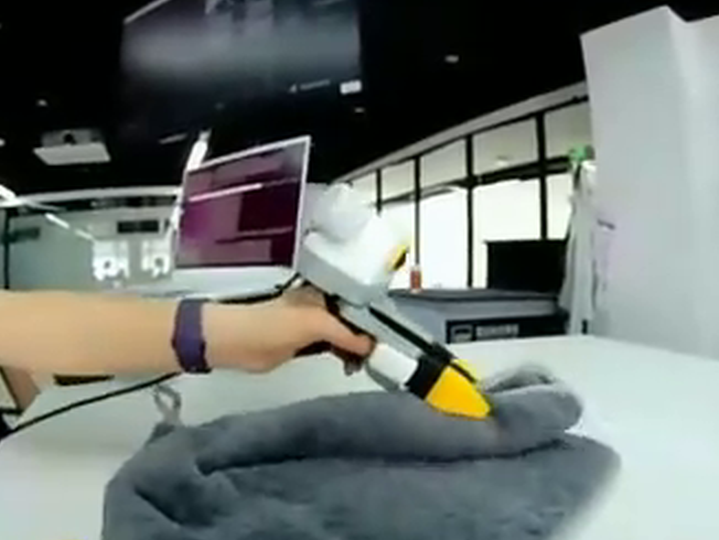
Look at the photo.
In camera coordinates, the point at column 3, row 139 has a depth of 3.75 m.
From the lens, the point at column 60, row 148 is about 4.39 m away.
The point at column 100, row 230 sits 5.48 m from the camera.
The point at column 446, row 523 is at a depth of 0.23 m.
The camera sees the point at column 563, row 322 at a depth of 2.64 m.
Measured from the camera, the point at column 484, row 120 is 4.40 m away.
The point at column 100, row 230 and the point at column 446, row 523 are 6.31 m apart.
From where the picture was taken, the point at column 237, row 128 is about 0.81 m away.
